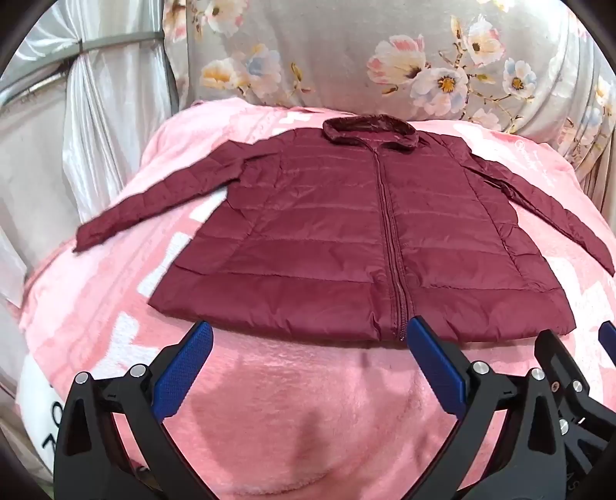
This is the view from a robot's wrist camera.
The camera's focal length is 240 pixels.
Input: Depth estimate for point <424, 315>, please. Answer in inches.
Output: It's 6.4 in away.
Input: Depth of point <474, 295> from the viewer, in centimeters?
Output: About 17.8 cm.
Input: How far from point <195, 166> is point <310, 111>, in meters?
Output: They're about 0.446 m apart.
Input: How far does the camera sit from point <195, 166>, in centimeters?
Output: Approximately 46.5 cm.
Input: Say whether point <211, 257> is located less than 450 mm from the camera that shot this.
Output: Yes
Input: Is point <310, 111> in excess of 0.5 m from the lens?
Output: Yes
